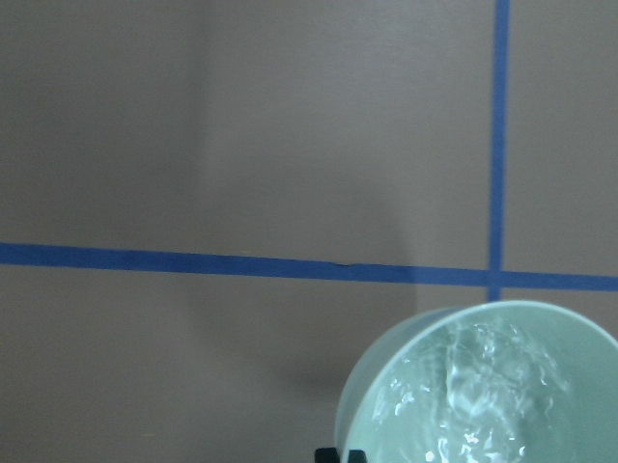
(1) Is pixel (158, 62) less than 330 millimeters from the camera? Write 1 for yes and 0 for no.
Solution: 1
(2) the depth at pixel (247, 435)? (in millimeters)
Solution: About 225 millimeters.
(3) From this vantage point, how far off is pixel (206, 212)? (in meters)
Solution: About 0.216 meters.
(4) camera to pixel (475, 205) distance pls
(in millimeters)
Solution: About 248 millimeters.
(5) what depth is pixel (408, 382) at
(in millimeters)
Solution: About 204 millimeters.
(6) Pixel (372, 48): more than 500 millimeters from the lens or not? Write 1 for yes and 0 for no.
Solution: 0
